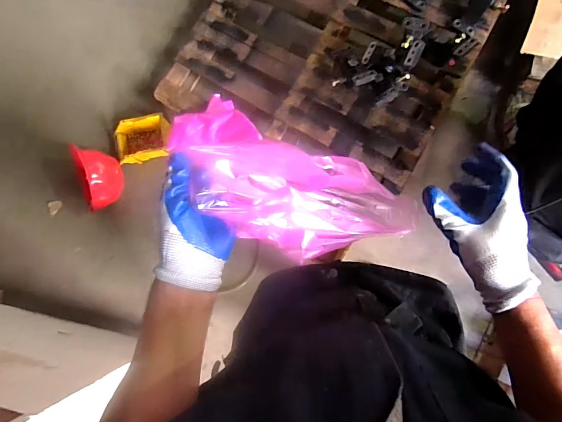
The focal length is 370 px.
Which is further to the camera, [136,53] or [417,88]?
[136,53]

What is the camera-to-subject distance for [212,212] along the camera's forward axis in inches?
15.03

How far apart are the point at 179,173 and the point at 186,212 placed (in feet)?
0.14

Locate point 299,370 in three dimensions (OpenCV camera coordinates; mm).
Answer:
(15, 134, 308)

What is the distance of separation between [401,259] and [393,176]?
0.34m

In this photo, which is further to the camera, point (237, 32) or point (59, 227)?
point (59, 227)

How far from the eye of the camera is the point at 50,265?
1.60 metres

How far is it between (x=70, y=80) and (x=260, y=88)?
1013 mm

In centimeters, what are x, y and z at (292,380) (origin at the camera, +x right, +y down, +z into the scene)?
(0.9, 13.8, 29.7)

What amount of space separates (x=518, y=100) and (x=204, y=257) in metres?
1.39

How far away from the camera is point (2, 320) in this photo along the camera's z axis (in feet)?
4.17

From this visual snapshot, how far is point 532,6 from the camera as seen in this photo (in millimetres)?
1334

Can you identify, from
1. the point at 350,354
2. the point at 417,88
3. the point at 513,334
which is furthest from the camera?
the point at 417,88

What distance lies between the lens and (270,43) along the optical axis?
1.41 meters

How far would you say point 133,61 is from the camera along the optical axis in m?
1.78

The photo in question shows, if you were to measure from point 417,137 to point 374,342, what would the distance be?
106.2 cm

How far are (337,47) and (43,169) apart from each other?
145.5 centimetres

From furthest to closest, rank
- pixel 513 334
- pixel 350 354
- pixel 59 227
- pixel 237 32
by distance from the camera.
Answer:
pixel 59 227 → pixel 237 32 → pixel 513 334 → pixel 350 354

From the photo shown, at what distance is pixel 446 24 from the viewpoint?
131.3 centimetres

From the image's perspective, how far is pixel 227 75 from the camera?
1.42 m

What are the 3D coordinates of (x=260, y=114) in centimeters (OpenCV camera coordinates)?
(-8.2, -38.7, 147.2)

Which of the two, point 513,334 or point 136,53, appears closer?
point 513,334

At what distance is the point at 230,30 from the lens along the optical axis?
143.9 centimetres
